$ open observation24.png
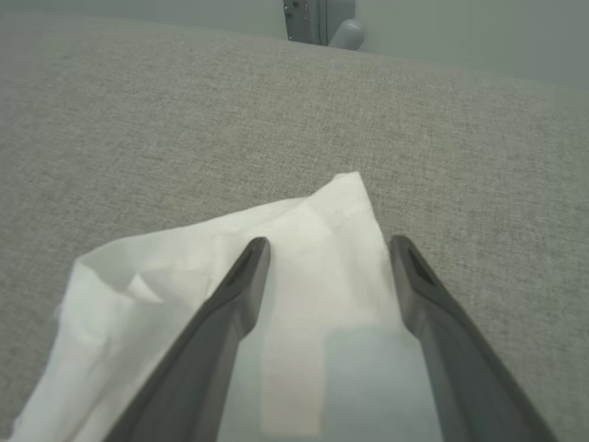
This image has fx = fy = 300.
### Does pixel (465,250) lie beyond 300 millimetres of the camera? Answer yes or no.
no

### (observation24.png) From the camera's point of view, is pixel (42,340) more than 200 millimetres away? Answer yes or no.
no

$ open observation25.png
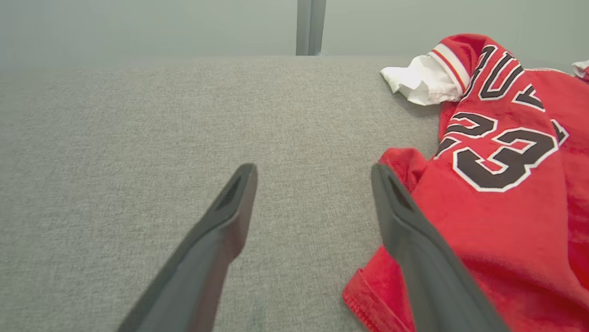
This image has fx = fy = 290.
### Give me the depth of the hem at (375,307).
Maybe 153 millimetres.

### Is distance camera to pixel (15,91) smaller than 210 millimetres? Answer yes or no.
no

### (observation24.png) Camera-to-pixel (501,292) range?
The camera is 97 millimetres from pixel (501,292).

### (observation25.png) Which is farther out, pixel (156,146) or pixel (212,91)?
Pixel (212,91) is further.

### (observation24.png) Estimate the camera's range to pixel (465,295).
About 99 millimetres.

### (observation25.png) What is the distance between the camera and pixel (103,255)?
It's 176 millimetres away.

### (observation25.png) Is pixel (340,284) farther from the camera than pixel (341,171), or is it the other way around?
Pixel (341,171), by depth.

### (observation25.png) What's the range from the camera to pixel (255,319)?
Roughly 158 millimetres.

